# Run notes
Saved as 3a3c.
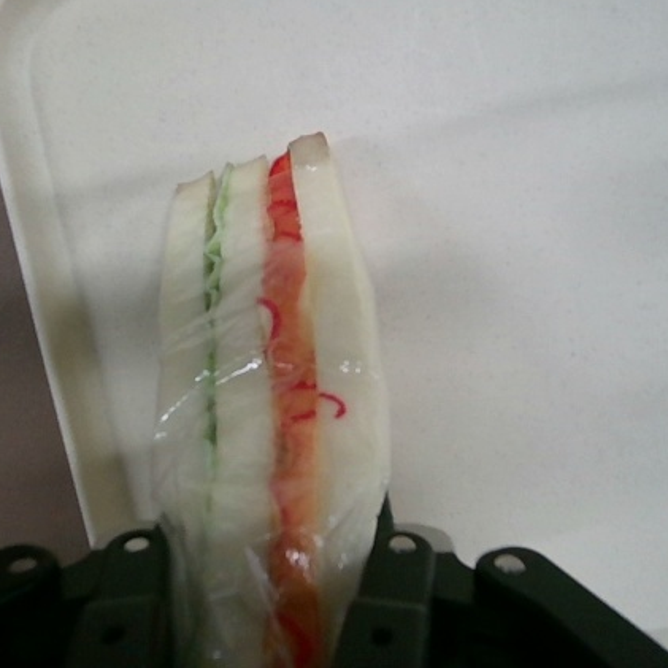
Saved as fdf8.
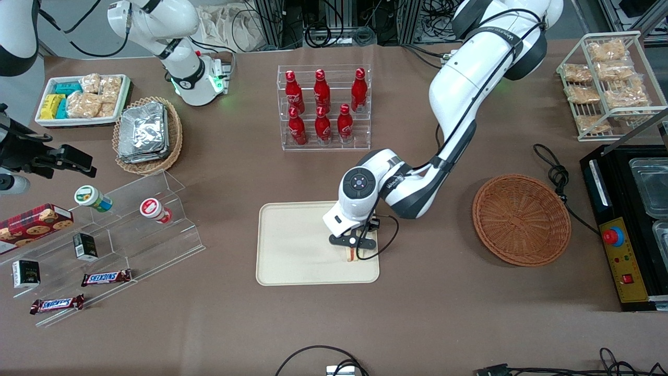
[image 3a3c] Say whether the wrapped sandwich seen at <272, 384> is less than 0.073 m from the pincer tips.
yes

